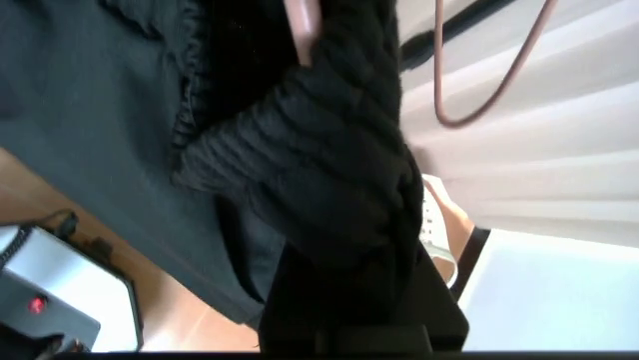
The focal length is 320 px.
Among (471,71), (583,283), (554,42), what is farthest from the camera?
(583,283)

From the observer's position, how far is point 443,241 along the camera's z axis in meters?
1.019

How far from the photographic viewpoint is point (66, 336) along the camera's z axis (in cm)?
71.8

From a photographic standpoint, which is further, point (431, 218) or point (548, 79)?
point (431, 218)

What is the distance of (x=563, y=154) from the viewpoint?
0.814 m

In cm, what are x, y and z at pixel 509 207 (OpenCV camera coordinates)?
(74.0, 9.6, 121.9)

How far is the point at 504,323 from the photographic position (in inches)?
45.39

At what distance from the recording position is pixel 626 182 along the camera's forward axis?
0.775 m

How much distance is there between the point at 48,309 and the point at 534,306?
142.8 cm

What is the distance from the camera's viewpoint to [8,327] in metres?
0.683

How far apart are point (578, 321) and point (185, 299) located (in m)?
1.255

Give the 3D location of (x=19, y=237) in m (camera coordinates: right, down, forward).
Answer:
(-0.644, 0.118, 0.678)

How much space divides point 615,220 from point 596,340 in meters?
0.356

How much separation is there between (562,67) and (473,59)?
0.168 meters

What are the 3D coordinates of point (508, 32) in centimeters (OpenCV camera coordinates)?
(37.2, -29.1, 61.1)

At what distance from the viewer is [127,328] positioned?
0.758 meters

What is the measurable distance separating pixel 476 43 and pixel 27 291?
1109mm

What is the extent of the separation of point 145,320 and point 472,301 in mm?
1225

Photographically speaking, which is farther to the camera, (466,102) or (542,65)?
(466,102)

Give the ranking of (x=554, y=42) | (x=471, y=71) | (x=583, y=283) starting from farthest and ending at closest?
(x=583, y=283), (x=471, y=71), (x=554, y=42)

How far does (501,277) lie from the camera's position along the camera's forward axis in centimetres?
127.1

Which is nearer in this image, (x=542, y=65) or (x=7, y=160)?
(x=542, y=65)

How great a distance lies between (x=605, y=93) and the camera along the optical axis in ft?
1.990
